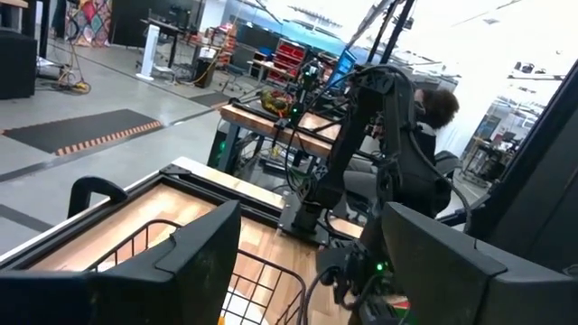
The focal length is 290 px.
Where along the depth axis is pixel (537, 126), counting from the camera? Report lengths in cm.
55.8 cm

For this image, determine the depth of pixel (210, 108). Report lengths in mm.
4650 mm

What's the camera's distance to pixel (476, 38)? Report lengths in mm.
4097 mm

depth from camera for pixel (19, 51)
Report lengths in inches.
106.5 in

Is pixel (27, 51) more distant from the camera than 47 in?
yep

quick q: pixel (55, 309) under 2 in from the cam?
yep

